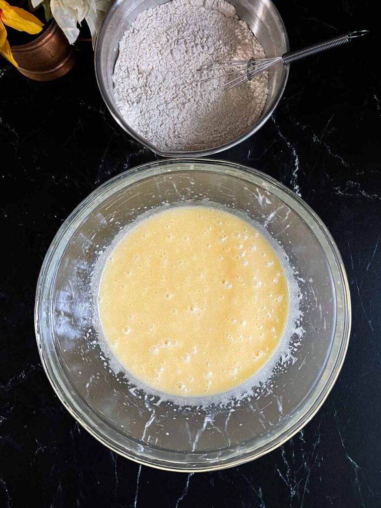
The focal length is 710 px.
| the glass mixing bowl at <169, 420> width estimate | 28.7 centimetres |
| the glass bowl rim width, estimated | 28.2 centimetres |
| measured distance the glass bowl rim at <339, 287> to the wire whisk at <267, 63> | 20.9 centimetres |
| length (the whisk handle) | 7.7 centimetres |
